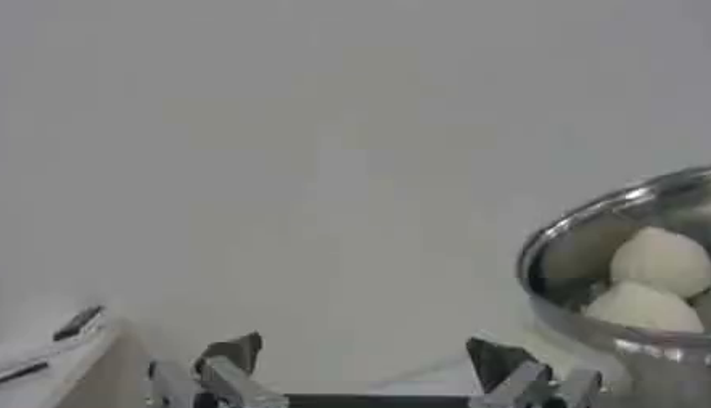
[request] The point at (x=644, y=4) — depth?
[reply] It's about 63.7 cm away.
[request] How long would a straight line from the point at (x=616, y=257) to the point at (x=644, y=4) be?
[reply] About 35.8 cm, straight-line.
[request] Can you estimate how far the point at (x=201, y=267) is from the point at (x=216, y=301)?
[reply] roughly 5.1 cm
[request] Give the 3D distance separating the point at (x=534, y=227) and the point at (x=113, y=150).
[reply] Just about 56.1 cm.
[request] What's the z-distance of the point at (x=616, y=257) from the camera?
[reply] Roughly 45.2 cm from the viewpoint.
